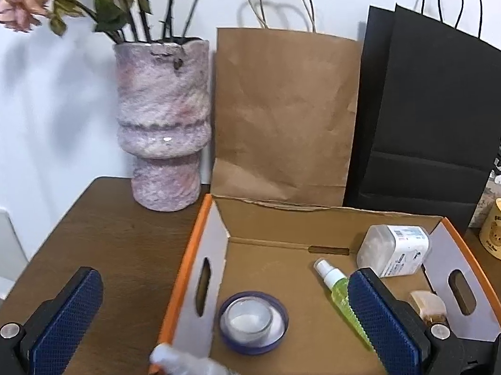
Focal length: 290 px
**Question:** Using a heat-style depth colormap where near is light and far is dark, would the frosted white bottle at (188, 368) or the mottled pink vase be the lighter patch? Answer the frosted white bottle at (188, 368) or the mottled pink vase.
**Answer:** the frosted white bottle

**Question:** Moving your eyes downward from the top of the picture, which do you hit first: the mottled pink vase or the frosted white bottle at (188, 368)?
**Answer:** the mottled pink vase

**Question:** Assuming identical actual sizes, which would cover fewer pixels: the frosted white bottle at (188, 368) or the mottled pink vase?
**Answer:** the mottled pink vase

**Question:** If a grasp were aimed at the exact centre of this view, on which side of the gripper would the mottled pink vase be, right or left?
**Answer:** left

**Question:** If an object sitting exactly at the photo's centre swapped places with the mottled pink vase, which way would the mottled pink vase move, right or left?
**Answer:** right

